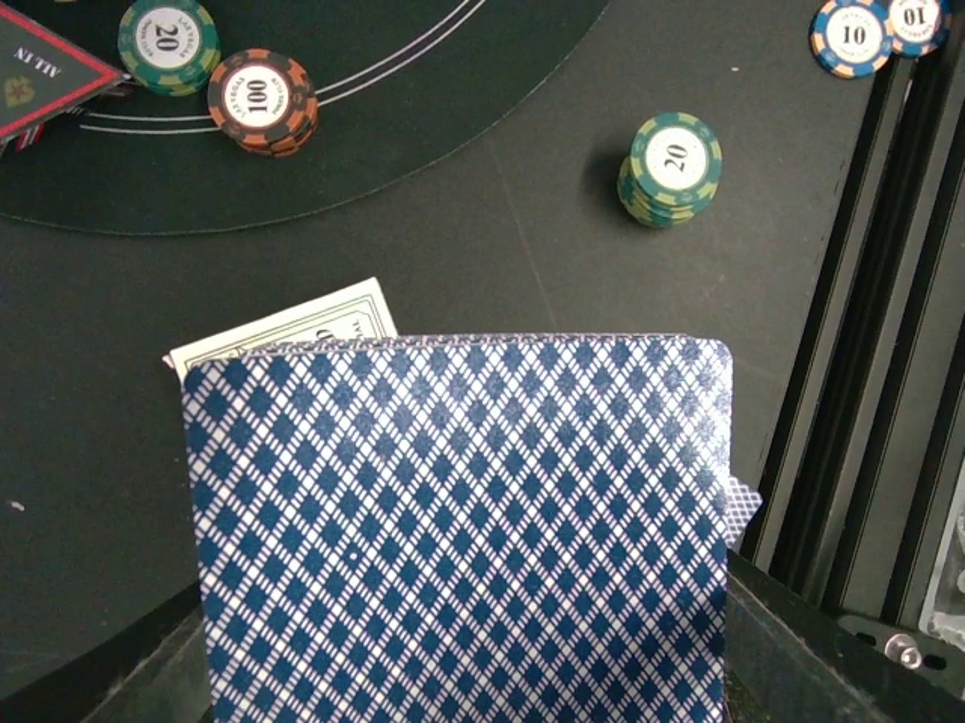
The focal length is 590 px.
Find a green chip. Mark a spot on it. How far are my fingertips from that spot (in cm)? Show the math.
Where the fingertips would meet: at (487, 570), depth ≈ 9.6 cm
Green chip: at (169, 45), depth ≈ 24.5 cm
Forward = object depth - fingertip depth = 24.5 - 9.6 = 14.9 cm
Right of the fingertips ≈ -13.2 cm
Down from the fingertips ≈ -16.8 cm
Distance = √(forward² + right² + down²) = √(14.9² + (-13.2)² + (-16.8)²) = 26.0 cm
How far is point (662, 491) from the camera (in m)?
0.073
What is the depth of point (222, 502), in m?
0.066
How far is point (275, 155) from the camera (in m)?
0.257
